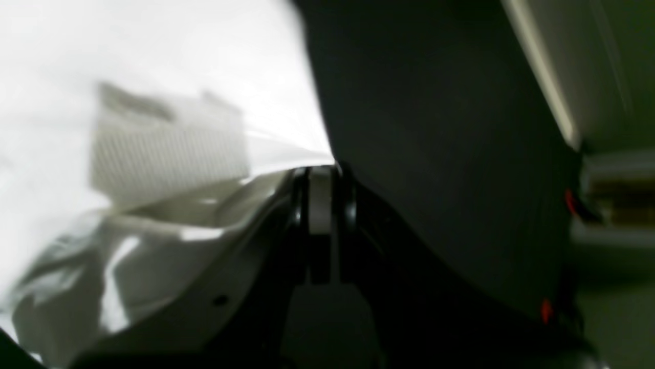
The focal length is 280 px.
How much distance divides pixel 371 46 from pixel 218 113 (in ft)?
0.565

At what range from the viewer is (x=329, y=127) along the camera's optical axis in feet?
0.806

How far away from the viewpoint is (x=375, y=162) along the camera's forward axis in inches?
11.08

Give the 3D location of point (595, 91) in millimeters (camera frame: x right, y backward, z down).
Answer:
(531, -550, -185)

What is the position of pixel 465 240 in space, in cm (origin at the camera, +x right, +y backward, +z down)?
(19.0, -38.7, 7.7)

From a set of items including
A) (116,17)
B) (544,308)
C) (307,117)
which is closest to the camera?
(116,17)

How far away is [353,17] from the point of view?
264 millimetres

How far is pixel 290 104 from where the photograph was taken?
0.222m

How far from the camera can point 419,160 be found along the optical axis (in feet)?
1.073

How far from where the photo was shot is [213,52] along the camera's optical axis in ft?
0.610

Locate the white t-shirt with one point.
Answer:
(153,76)

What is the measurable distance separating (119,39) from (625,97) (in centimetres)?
78.8

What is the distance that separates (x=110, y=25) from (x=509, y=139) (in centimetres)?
54.3

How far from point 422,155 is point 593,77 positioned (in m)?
0.477

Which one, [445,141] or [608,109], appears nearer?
[445,141]

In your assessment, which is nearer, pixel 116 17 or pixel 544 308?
pixel 116 17

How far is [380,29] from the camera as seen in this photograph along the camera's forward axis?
0.941 ft

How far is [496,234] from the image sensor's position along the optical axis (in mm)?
443
